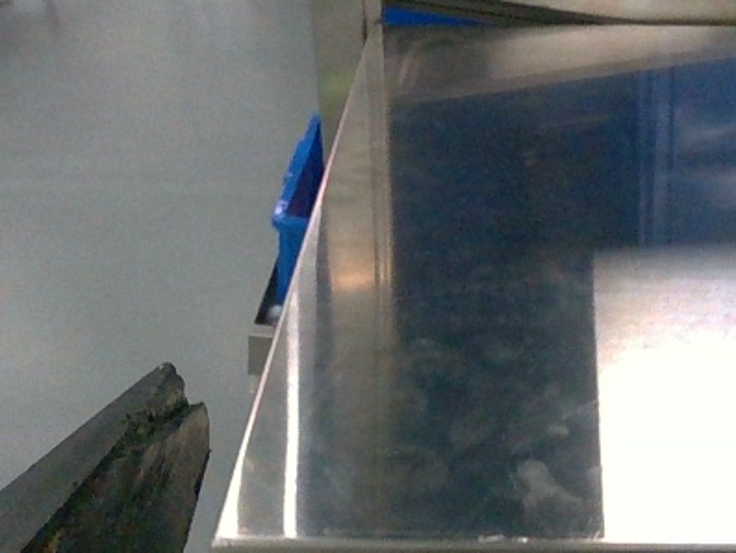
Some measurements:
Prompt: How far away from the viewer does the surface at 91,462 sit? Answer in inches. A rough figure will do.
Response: About 3 in.

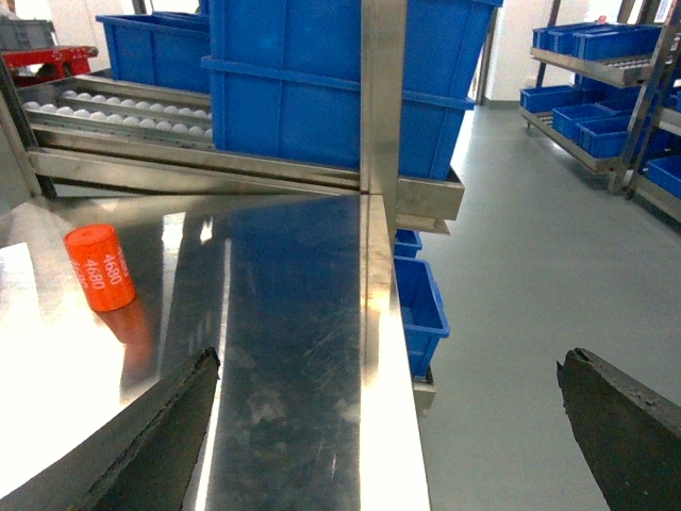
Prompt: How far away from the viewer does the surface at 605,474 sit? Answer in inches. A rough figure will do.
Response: About 3 in.

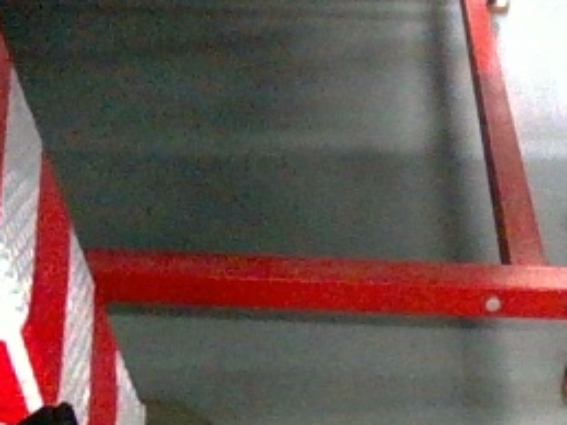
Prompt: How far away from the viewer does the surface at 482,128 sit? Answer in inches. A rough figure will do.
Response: About 47 in.

